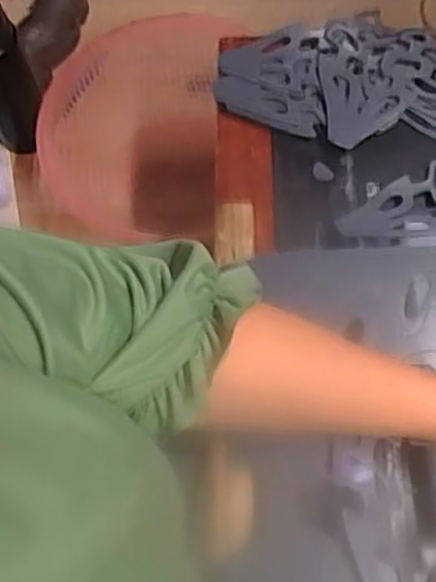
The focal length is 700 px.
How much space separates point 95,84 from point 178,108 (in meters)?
0.12

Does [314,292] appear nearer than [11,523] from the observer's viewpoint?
No

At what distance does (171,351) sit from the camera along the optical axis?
0.37 metres

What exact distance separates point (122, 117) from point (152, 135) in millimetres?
46

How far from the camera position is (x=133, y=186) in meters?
0.96

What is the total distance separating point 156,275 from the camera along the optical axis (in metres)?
0.38

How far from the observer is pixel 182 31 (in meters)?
0.94

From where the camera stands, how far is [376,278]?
527 millimetres

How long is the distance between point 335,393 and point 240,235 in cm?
19.8

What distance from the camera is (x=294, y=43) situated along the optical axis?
0.66 meters

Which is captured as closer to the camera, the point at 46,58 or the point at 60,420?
the point at 60,420

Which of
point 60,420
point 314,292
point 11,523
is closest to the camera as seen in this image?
point 11,523

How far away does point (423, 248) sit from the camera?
53.2 centimetres

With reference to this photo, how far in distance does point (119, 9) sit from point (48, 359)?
887 millimetres

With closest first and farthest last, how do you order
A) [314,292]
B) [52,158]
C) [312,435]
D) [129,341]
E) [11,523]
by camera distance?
[11,523] → [129,341] → [312,435] → [314,292] → [52,158]

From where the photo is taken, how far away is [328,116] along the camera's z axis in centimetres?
62.4

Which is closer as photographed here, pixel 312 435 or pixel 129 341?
pixel 129 341

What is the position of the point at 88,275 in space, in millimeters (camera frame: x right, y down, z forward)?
(-66, -8, 362)

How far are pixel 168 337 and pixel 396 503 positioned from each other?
20.0cm

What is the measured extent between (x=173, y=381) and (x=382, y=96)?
370 millimetres

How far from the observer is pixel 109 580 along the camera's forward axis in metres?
0.29

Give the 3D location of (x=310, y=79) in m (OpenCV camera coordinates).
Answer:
(0.084, -0.191, 0.637)

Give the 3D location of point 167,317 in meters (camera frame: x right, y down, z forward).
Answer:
(-0.026, 0.014, 0.365)
